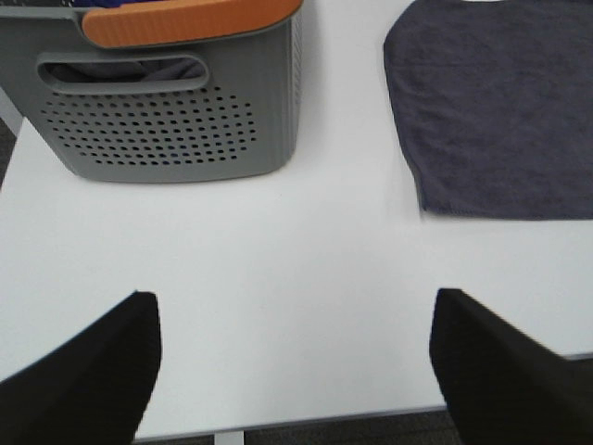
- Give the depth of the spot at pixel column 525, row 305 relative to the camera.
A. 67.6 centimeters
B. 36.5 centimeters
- B
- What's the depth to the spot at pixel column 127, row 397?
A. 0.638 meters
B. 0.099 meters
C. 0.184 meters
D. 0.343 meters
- B
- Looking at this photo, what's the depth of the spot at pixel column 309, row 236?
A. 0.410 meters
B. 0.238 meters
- A
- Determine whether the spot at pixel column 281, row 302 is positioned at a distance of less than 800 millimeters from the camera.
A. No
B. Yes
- B
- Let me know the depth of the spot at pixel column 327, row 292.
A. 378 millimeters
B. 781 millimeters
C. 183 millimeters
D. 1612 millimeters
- A
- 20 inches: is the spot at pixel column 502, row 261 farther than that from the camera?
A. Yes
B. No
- B
